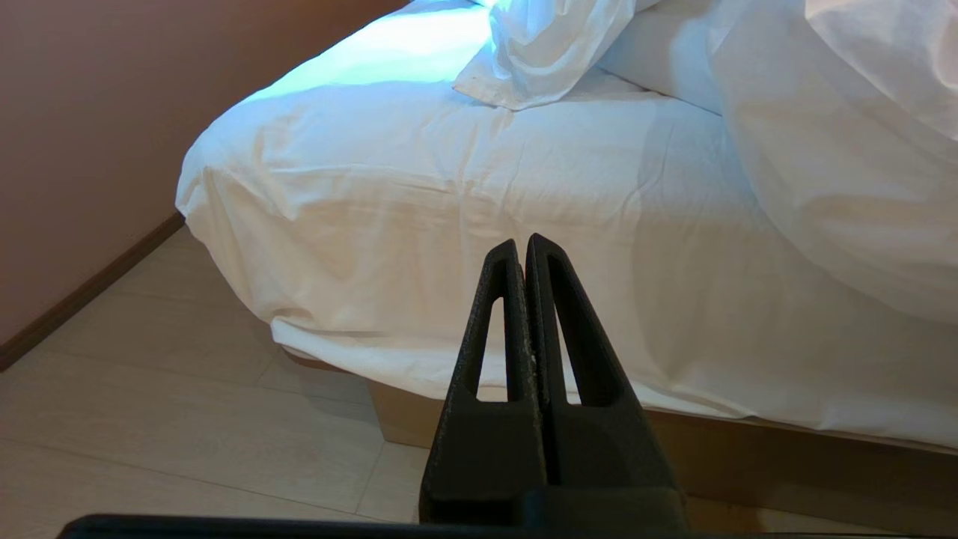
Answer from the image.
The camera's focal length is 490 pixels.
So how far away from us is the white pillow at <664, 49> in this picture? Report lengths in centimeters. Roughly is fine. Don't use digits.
Fifty centimetres
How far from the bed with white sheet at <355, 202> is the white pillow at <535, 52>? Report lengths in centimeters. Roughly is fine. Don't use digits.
Twenty-four centimetres
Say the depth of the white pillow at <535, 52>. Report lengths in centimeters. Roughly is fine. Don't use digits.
Fifty-one centimetres
